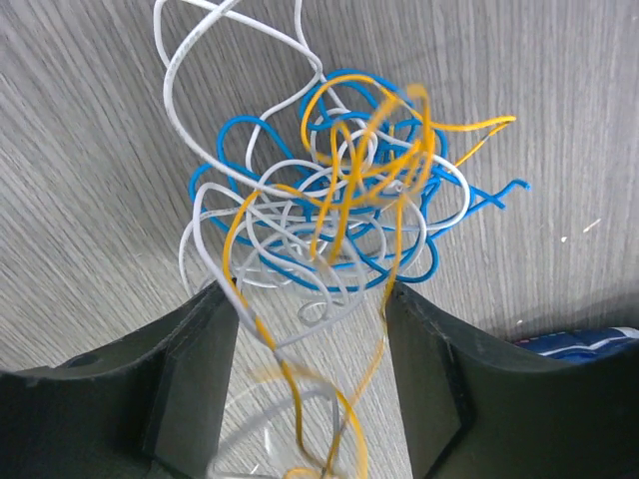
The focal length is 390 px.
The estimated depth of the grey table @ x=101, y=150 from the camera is 13.1 centimetres.
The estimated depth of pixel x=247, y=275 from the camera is 16.7 centimetres.
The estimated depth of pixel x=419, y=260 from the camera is 19.0 centimetres.
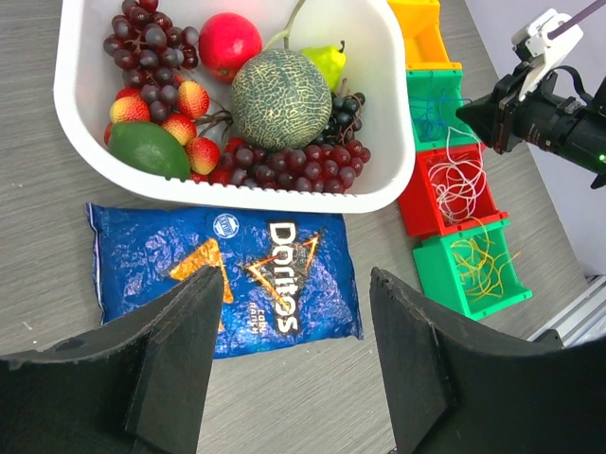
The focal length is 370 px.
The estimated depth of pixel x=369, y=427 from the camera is 48.8 centimetres.
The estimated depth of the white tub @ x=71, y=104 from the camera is 28.5 centimetres.
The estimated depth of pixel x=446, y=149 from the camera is 52.8 centimetres.
